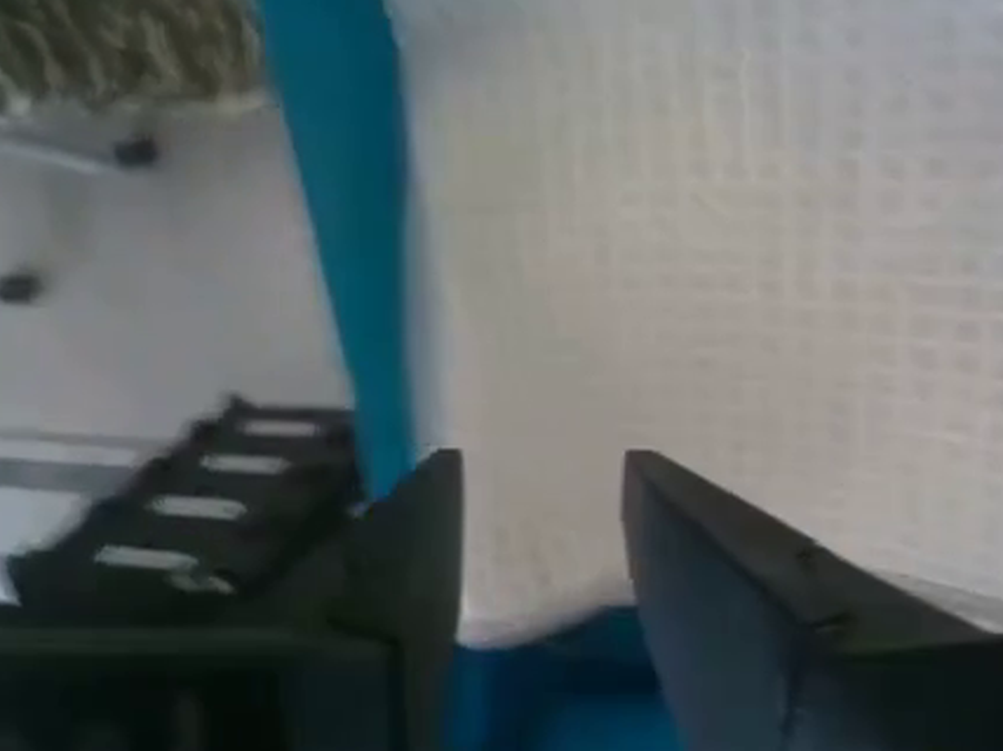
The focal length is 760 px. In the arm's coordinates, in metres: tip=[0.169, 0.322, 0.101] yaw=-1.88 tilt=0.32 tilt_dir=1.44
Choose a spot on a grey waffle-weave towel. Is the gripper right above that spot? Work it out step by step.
Grey waffle-weave towel: pixel (820, 226)
Going straight down, the gripper lands at: (613, 313)
Error right in the image ~ 0.039 m
Error up in the image ~ 0.024 m
Image right, in the arm's axes = (cos(yaw), sin(yaw)) = (cos(-1.88), sin(-1.88)) = (-0.304, -0.953)
Image up, in the arm's axes = (-sin(yaw), cos(yaw)) = (0.953, -0.304)
Move = error right * image right + error up * image up = 0.039 * (-0.304, -0.953) + 0.024 * (0.953, -0.304) = (0.011, -0.044) m
New position = tip + move = (0.169, 0.322) + (0.011, -0.044) = (0.180, 0.278) m
Length of the move = sqrt(0.011**2 + (-0.044)**2) = 0.045 m
Lined up (within 0.02 m)? 0.045 >= 0.02, so no
